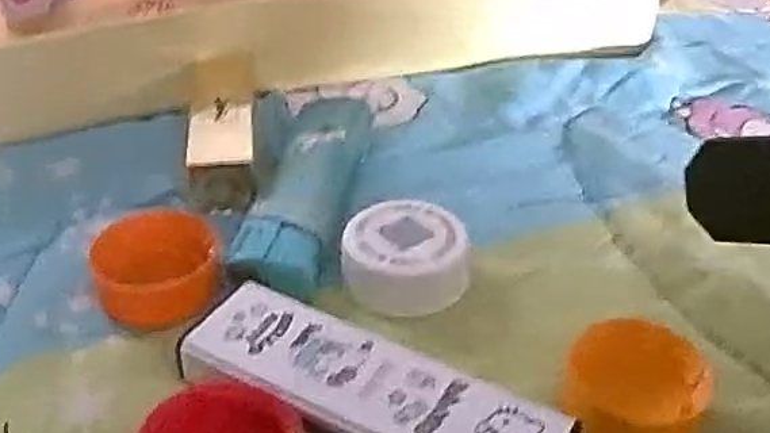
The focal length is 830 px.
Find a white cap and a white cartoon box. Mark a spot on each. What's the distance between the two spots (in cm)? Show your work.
White cap: pixel (406, 256), depth ≈ 18.3 cm
White cartoon box: pixel (379, 407), depth ≈ 15.3 cm
Difference in the image plane ≈ 3.1 cm
Depth difference = 18.3 - 15.3 = 3.0 cm
Total distance = √(difference in the image plane² + depth difference²) = √(3.1² + 3.0²) = 4.3 cm
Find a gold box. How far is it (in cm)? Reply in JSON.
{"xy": [223, 130], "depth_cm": 21.4}
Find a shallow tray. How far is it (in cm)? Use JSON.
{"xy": [251, 66], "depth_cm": 24.3}
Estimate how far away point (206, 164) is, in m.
0.203
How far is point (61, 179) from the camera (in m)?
0.222
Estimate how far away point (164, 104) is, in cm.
24.8
